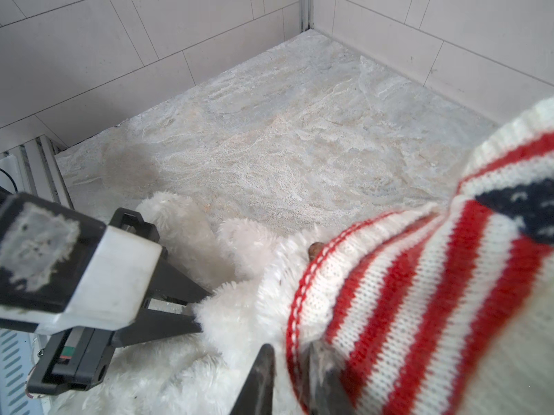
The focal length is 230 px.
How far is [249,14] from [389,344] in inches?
30.76

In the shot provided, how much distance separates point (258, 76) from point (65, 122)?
43.7 cm

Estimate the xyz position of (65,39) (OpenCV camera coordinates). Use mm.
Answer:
(-397, -298, 482)

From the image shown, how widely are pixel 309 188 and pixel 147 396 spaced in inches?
12.77

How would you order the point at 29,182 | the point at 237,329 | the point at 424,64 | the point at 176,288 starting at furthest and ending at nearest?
the point at 424,64
the point at 29,182
the point at 176,288
the point at 237,329

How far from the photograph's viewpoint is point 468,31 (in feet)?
1.468

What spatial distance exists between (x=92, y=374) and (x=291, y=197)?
12.41 inches

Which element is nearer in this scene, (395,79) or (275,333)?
(275,333)

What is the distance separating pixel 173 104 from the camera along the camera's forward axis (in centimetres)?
56.3

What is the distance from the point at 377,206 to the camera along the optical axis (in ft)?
1.223

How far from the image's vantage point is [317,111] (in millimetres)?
509

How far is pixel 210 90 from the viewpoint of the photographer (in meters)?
0.581

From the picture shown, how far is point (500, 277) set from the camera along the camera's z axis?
0.061 metres

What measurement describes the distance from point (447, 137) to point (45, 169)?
779mm

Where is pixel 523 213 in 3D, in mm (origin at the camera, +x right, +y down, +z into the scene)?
(73, 2, 66)

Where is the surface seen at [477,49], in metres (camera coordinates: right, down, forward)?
(0.381, -0.279, 0.448)

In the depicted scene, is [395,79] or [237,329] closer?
[237,329]

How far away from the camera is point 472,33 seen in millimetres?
445

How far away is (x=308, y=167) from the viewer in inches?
16.91

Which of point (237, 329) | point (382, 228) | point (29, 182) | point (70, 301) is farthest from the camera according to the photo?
point (29, 182)

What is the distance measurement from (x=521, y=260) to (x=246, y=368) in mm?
134

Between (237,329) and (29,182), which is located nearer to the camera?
(237,329)

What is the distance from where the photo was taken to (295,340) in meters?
0.088
